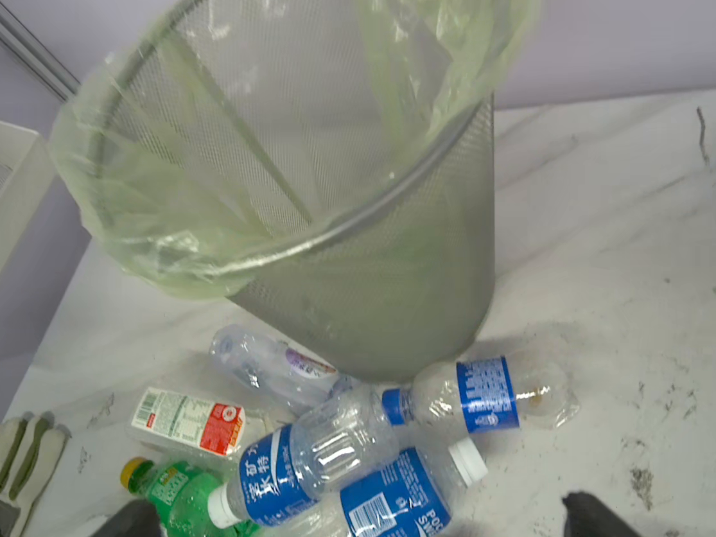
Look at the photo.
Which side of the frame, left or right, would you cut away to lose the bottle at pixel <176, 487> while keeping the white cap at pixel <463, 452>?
left
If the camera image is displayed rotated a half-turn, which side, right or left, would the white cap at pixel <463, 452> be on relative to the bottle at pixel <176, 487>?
left
